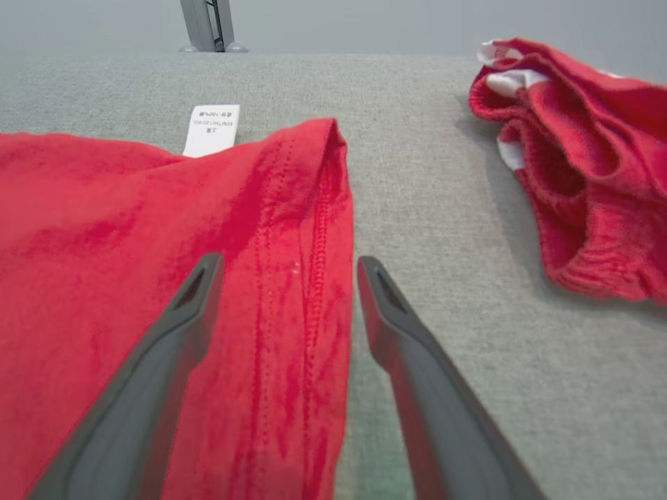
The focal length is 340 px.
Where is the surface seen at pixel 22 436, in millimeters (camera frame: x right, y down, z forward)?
(-89, 54, 86)

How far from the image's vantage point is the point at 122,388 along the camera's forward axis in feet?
0.20

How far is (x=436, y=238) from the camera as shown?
14.8 cm

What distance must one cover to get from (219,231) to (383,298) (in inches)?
2.77

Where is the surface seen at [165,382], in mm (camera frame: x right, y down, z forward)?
(-34, 26, 65)

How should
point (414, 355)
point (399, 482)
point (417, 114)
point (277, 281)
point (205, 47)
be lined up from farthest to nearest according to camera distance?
point (205, 47) → point (417, 114) → point (277, 281) → point (399, 482) → point (414, 355)

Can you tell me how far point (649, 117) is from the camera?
0.366ft

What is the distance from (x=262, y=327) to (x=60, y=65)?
29.1 centimetres

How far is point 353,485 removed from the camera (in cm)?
9.6

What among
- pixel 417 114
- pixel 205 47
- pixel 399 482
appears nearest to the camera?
pixel 399 482

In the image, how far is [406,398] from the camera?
7.3 cm

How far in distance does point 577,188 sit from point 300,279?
10.8cm

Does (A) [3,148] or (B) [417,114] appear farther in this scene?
(B) [417,114]

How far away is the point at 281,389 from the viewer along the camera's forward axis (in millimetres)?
103

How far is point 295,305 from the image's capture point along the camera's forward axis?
4.64 inches

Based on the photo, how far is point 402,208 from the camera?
15.6cm

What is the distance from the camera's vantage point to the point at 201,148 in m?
0.16

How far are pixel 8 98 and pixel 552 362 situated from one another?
1.100 ft

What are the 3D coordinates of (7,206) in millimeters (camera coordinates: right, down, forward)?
(-139, -19, 128)

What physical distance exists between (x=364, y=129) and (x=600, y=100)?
0.336 ft

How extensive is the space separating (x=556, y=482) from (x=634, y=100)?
11.9 centimetres

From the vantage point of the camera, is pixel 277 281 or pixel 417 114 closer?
pixel 277 281

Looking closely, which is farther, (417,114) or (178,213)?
(417,114)
